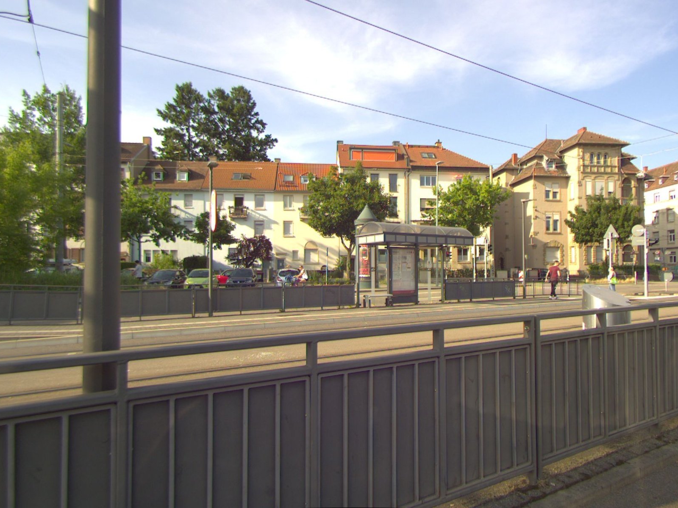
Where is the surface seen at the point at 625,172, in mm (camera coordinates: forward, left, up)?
(49593, -35067, 9547)

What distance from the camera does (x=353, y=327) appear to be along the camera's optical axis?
34.2ft

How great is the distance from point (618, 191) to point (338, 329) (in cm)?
5254

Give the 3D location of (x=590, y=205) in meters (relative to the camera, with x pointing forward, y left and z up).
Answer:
(40.74, -25.23, 4.62)

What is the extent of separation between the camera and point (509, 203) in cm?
5555

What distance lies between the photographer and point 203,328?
1013 centimetres

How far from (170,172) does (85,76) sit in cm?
5226

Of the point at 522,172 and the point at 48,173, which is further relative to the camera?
the point at 522,172

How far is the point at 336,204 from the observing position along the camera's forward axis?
36305 millimetres

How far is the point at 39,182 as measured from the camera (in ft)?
72.4

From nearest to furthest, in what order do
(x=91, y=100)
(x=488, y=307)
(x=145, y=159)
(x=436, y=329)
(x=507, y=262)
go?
(x=91, y=100) → (x=436, y=329) → (x=488, y=307) → (x=145, y=159) → (x=507, y=262)

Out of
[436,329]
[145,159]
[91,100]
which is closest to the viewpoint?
[91,100]

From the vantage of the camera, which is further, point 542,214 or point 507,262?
point 507,262

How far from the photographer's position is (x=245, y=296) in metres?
13.5

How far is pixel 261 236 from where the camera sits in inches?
1689

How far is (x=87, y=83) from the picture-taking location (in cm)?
138

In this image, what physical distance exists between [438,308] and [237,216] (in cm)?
3804

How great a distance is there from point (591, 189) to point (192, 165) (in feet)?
158

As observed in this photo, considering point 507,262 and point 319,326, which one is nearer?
point 319,326

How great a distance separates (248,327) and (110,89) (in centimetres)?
935

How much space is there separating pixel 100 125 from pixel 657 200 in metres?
85.8

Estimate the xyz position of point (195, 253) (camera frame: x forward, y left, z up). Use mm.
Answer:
(42770, 14362, 38)

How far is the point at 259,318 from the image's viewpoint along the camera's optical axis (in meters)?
10.9
